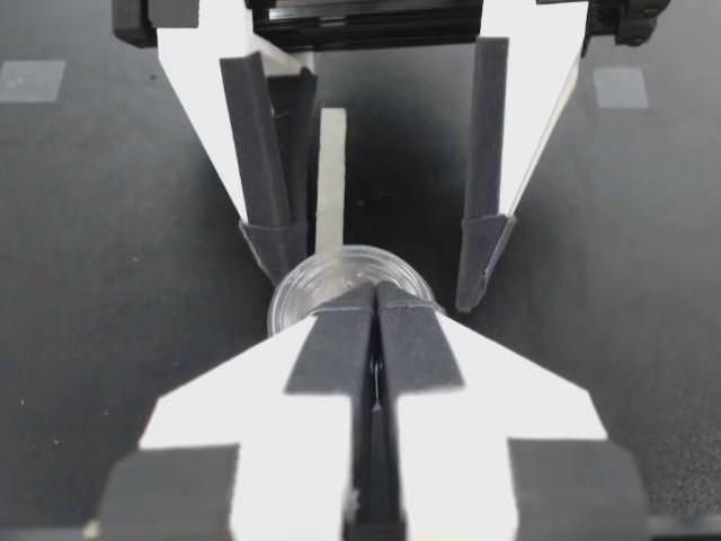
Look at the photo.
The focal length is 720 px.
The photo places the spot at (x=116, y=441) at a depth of 20.4 centimeters.
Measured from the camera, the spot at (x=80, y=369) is 21.2 centimeters away.
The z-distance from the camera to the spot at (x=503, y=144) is 16.6 centimeters.
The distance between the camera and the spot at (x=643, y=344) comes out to 21.9 centimeters.
